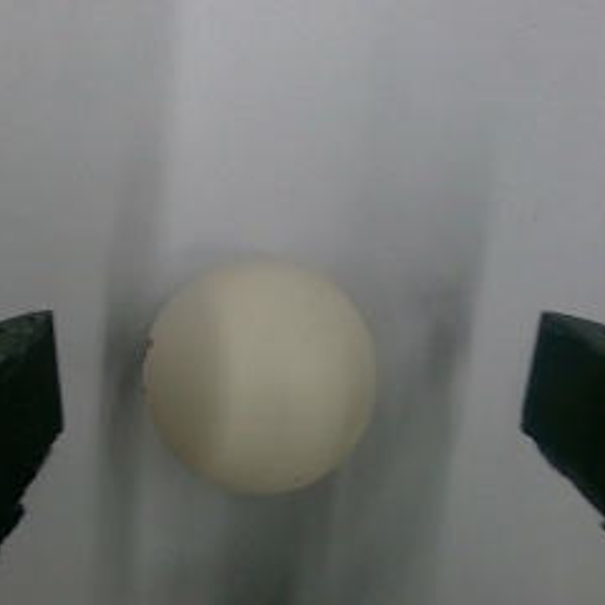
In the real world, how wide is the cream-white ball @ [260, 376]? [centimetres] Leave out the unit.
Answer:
3.9
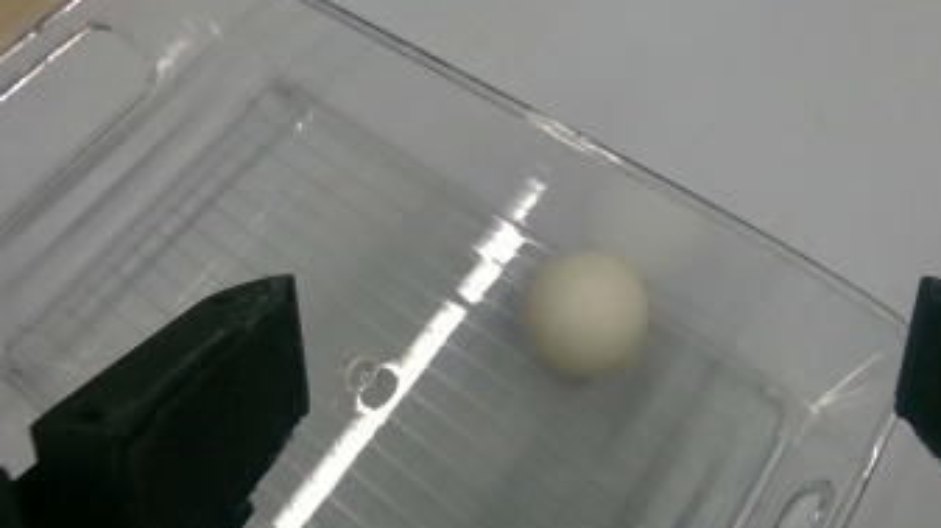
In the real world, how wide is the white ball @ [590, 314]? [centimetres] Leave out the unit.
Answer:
4.1
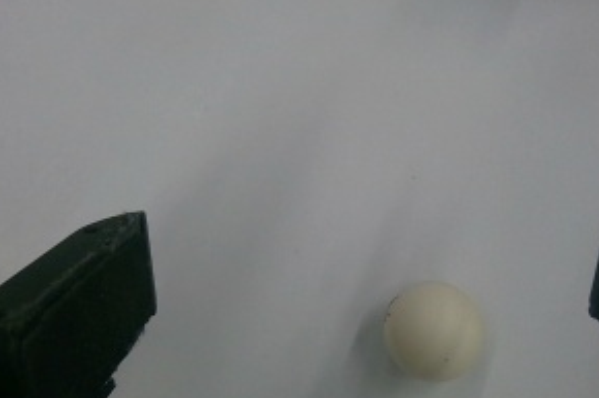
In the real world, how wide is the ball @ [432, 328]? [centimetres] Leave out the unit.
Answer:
3.9
